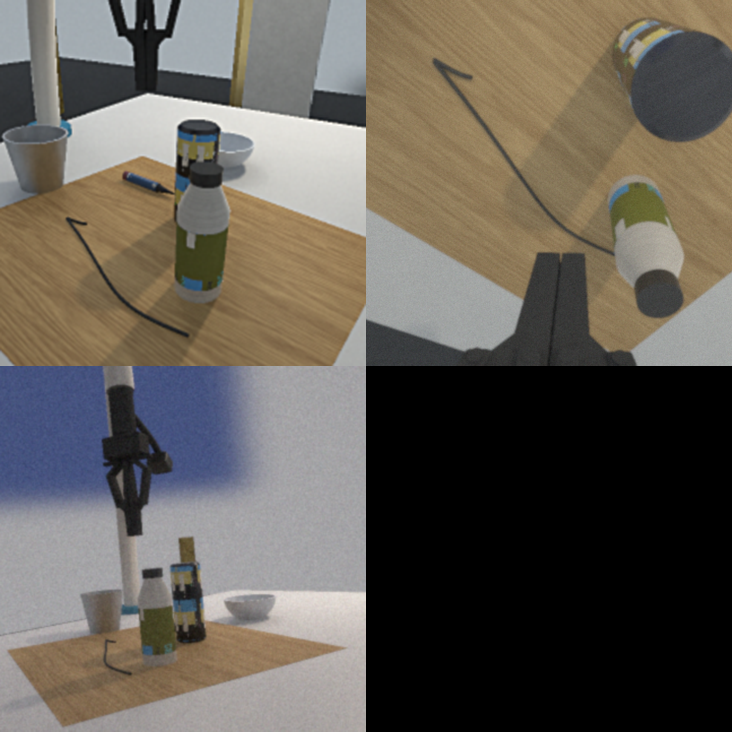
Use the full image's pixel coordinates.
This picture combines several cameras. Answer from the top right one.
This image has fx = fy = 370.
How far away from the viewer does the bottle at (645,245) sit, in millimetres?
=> I'd estimate 249 millimetres.
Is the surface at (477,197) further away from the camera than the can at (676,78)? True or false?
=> True
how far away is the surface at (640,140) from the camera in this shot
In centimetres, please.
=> Approximately 32.2 centimetres.
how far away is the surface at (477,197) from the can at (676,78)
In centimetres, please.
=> Straight line: 23.9 centimetres.
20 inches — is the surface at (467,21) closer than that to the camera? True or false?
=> True
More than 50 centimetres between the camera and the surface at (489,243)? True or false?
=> False
